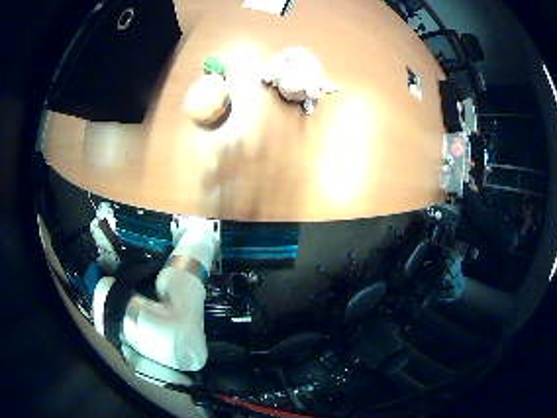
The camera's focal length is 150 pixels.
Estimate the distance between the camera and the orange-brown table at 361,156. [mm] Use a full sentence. From the lens, the orange-brown table at 361,156 is about 397 mm away.
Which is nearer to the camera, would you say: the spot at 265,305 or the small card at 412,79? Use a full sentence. Looking at the spot at 265,305 and the small card at 412,79, the camera sits closer to the small card at 412,79.
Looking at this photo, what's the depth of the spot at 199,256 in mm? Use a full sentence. The spot at 199,256 sits 312 mm from the camera.
